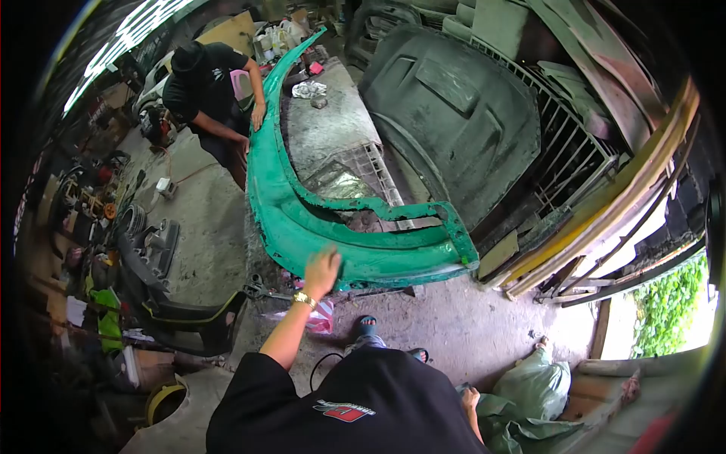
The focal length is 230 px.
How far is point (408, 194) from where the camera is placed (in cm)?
184.1

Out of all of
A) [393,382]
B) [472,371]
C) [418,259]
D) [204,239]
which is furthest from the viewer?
[204,239]

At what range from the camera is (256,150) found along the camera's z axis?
1.05 meters

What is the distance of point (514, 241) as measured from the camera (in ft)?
3.88

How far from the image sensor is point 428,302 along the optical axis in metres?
1.43

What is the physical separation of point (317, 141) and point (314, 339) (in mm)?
1215

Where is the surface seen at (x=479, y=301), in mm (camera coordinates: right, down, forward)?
(732, 466, 1388)

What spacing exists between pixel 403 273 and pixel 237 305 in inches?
53.05

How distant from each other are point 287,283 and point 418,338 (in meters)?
0.99

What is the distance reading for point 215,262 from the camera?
171.5 cm

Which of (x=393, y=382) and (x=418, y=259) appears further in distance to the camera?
(x=418, y=259)

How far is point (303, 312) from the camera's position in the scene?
48.2cm

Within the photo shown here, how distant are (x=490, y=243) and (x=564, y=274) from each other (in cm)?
59.5

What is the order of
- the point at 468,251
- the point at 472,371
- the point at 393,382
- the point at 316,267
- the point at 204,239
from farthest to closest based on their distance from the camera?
1. the point at 204,239
2. the point at 472,371
3. the point at 316,267
4. the point at 468,251
5. the point at 393,382

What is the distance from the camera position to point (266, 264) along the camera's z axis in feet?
2.46

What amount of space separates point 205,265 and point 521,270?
8.199 ft

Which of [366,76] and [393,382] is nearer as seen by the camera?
[393,382]

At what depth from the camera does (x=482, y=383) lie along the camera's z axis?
1.16 m

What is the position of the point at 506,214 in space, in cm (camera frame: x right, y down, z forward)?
(84.9, -10.9, 127.7)

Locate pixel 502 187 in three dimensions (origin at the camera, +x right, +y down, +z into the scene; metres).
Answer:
(0.729, -0.244, 1.123)

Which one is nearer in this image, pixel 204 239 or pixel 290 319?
pixel 290 319

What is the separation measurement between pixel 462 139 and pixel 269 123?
119.2 cm

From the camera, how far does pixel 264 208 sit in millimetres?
857
